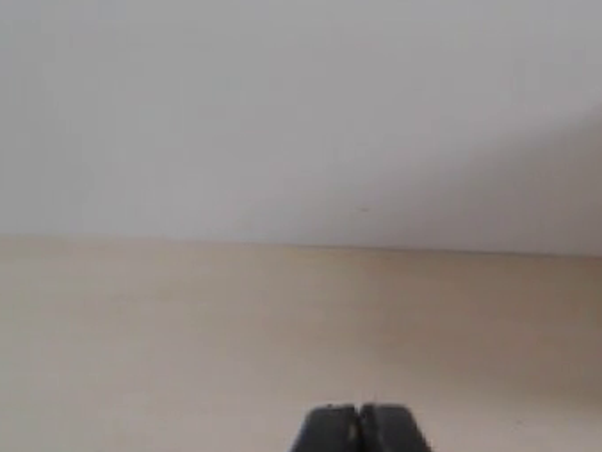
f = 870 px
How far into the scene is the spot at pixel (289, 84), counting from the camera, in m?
around 0.64 m
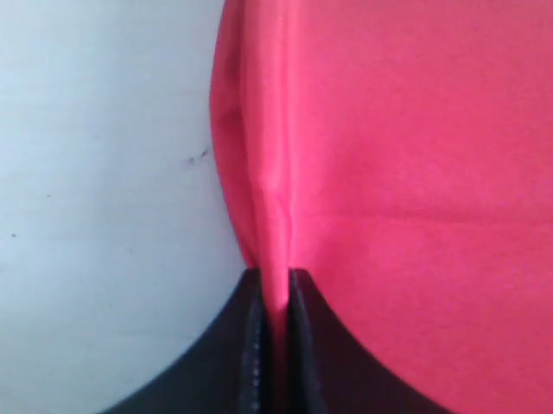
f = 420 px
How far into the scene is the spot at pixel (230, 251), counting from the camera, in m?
around 0.13 m
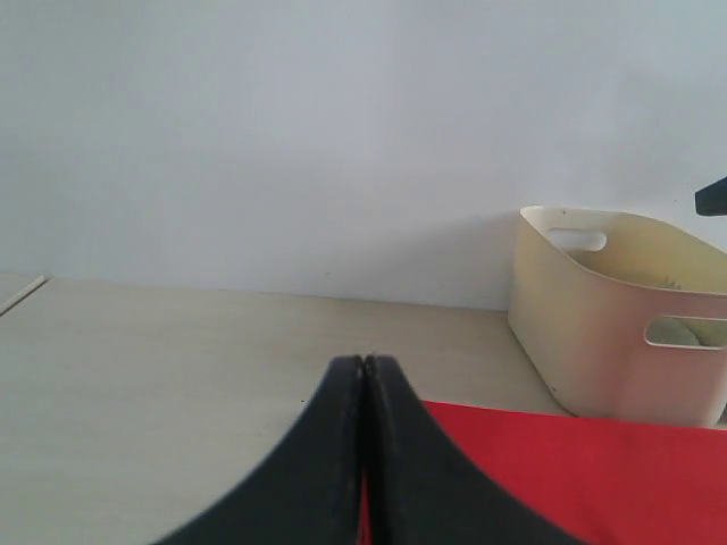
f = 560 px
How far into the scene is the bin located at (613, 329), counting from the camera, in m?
around 0.47 m
